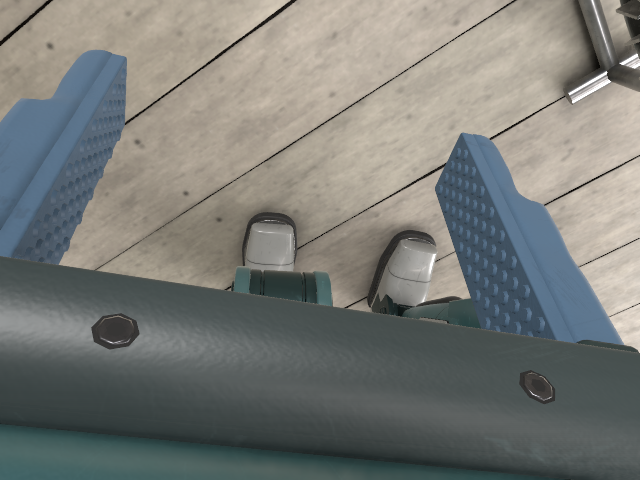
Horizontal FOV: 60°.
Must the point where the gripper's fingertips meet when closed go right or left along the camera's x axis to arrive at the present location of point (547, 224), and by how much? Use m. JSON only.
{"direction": "right", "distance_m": 0.058}

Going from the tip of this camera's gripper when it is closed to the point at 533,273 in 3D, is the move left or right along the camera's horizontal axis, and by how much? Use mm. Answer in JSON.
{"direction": "right", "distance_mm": 49}

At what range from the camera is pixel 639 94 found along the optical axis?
86.8 cm

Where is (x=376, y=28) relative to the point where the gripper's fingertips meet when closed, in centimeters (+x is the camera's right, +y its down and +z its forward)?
(8.7, -27.0, 63.0)

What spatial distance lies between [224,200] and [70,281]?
2.909ft

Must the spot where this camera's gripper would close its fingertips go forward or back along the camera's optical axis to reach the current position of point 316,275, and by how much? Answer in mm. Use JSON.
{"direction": "forward", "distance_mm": 398}

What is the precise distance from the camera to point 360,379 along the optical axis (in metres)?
0.06

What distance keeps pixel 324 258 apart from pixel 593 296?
921 mm

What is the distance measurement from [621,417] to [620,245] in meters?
1.13

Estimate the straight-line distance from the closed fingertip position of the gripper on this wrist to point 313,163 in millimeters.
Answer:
760

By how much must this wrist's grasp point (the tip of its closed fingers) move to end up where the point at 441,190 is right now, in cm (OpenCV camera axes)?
(4.1, 1.6, 0.8)

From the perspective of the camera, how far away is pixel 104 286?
6.3cm

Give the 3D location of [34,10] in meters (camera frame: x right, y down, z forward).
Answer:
(-0.382, -0.307, 0.735)

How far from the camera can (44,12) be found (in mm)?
738

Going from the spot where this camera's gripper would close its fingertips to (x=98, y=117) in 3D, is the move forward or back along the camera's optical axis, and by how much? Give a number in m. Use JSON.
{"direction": "back", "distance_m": 0.033}

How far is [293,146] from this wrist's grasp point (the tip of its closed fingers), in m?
0.74

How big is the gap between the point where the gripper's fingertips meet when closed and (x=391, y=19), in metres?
0.69

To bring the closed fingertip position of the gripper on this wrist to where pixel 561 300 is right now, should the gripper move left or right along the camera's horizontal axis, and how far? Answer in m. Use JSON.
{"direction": "right", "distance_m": 0.052}

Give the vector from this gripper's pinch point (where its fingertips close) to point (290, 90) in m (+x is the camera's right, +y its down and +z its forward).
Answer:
(-0.038, -0.194, 0.677)

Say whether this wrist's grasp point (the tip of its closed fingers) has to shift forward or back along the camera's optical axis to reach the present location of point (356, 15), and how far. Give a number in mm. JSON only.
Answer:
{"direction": "forward", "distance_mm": 617}
